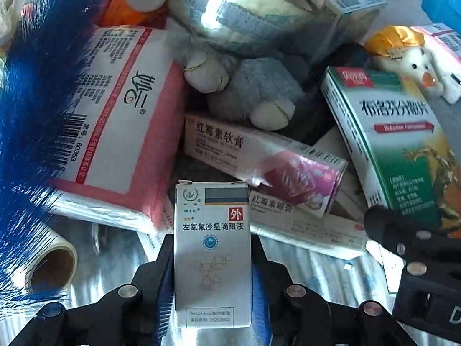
What's the depth of the blue feather in this frame?
Answer: 8.6 cm or so.
What's the depth of the small white eye-drop box in this frame?
Answer: 9.7 cm or so.
Before I do anything, I need to know how wide the small white eye-drop box is.
Answer: It measures about 3.0 cm.
